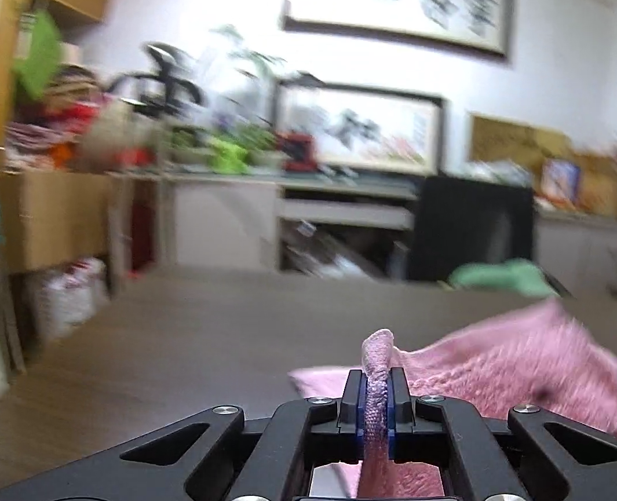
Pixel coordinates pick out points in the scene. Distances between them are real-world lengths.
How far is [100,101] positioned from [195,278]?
1785 millimetres

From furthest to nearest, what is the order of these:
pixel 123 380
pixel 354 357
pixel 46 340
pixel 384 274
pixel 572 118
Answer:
pixel 572 118 → pixel 384 274 → pixel 46 340 → pixel 354 357 → pixel 123 380

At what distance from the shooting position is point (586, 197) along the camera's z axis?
177.0 centimetres

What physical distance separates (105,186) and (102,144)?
208 mm

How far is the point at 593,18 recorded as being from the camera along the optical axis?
6.007ft

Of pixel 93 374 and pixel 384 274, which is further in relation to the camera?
pixel 384 274

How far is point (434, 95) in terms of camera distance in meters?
2.027

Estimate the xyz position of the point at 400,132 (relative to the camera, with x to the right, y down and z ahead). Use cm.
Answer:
(44.3, -59.1, 205.5)

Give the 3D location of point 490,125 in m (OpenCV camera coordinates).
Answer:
(0.914, -0.657, 2.021)

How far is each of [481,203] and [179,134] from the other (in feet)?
3.978

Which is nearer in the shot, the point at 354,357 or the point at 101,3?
the point at 354,357

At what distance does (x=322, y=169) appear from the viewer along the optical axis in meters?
1.900

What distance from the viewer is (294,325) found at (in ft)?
1.527

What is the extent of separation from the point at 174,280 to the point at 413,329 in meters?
0.331

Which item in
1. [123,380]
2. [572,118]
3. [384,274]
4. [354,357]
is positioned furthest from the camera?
[572,118]

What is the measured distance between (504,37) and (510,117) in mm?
448

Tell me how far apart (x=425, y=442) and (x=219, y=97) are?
208.1 cm

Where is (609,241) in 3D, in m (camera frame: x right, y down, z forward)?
(1.279, -0.055, 1.532)

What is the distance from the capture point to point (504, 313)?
53.8cm

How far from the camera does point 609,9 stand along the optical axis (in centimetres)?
180.7

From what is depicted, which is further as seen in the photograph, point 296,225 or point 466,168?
point 466,168

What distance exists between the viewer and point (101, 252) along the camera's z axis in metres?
1.667

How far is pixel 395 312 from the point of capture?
20.38 inches
